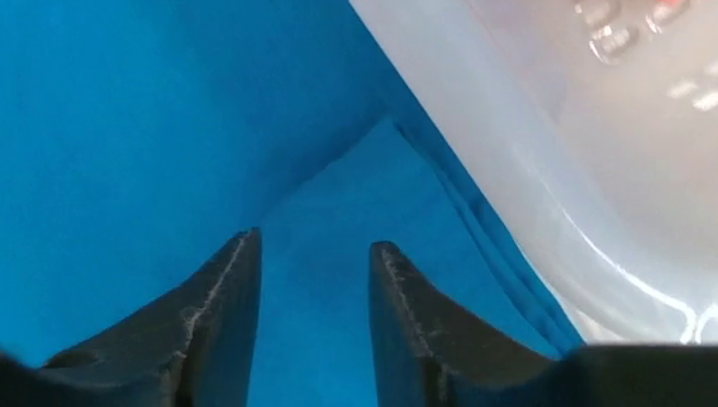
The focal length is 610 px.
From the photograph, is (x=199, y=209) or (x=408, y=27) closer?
(x=408, y=27)

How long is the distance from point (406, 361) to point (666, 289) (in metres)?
0.14

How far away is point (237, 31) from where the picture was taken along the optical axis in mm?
207

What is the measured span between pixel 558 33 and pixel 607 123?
0.104ft

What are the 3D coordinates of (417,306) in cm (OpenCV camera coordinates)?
(0.9, 1.7, 10.0)

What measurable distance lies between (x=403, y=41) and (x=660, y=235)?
0.10 metres

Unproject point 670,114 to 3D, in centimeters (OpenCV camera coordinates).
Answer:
(9.4, -2.7, 18.8)

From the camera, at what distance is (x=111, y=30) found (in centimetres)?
21.5

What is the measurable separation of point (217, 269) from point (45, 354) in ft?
0.55

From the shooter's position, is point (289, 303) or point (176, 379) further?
point (289, 303)

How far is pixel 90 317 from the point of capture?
0.775 ft

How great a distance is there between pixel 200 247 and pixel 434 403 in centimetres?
16.5

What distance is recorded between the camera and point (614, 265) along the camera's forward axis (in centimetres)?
19.8

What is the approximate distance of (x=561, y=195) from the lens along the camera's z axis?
0.20 metres

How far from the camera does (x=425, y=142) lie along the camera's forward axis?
202 millimetres

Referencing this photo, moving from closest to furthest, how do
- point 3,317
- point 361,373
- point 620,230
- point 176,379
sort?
point 176,379, point 620,230, point 361,373, point 3,317

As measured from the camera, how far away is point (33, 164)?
0.753 ft

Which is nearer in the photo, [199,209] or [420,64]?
[420,64]

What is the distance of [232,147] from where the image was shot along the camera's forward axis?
21.4 cm

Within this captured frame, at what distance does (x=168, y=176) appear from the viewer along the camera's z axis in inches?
8.66

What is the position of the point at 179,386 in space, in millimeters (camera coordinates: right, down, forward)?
(-22, 22, 72)

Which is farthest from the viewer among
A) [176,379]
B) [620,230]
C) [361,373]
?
[361,373]

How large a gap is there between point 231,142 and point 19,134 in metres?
0.09
